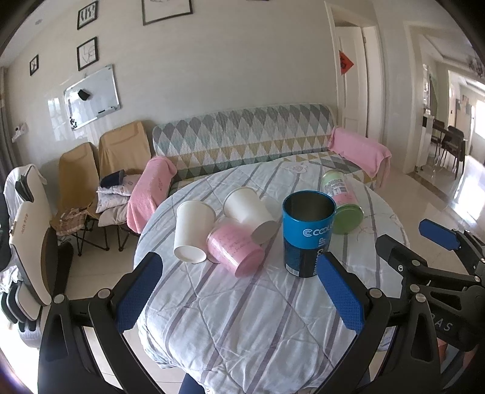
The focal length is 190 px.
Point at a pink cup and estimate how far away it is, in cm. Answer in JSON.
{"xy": [234, 250], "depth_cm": 23.7}
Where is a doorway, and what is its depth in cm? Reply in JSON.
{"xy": [351, 78], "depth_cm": 187.2}
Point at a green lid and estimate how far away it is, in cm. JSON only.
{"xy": [344, 208], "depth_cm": 26.6}
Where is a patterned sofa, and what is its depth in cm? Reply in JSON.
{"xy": [242, 142], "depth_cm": 137.4}
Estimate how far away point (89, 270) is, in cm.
112.4
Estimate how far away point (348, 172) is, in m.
1.125
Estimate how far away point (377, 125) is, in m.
1.870
